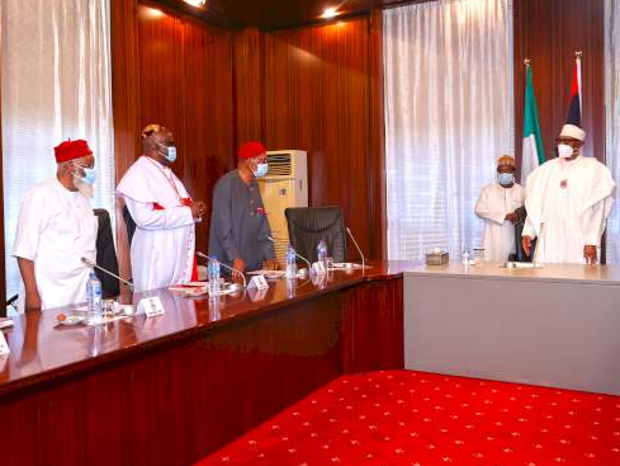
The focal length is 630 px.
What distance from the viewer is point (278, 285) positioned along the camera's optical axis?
3469 millimetres

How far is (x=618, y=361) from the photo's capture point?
11.3 ft

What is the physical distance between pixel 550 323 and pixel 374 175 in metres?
3.18

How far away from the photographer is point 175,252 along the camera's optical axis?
3.87 meters

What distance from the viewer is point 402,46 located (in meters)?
6.41

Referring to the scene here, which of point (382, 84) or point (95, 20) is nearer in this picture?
point (95, 20)

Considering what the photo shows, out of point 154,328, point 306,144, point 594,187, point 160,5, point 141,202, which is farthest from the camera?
point 306,144

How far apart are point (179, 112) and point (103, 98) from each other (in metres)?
0.88

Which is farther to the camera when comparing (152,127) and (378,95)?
(378,95)

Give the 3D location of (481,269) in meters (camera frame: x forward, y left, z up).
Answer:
(4.02, -1.07, -0.23)

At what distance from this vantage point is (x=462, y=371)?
3.86m

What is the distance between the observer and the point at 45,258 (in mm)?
2857

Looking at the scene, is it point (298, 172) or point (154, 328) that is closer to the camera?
point (154, 328)

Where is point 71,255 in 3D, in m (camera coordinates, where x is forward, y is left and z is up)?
(2.90, 1.11, -0.11)

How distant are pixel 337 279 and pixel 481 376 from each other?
40.6 inches

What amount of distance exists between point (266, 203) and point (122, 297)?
12.3 ft

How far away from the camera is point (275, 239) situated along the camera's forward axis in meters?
6.44

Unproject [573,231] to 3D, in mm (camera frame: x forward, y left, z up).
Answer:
(4452, -1827, 10)

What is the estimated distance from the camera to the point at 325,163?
6.70 meters

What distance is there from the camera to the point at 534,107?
5.67 m

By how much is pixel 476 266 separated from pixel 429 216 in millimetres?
2177

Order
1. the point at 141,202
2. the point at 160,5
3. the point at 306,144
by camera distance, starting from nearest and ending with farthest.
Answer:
the point at 141,202
the point at 160,5
the point at 306,144

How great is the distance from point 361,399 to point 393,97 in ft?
12.5
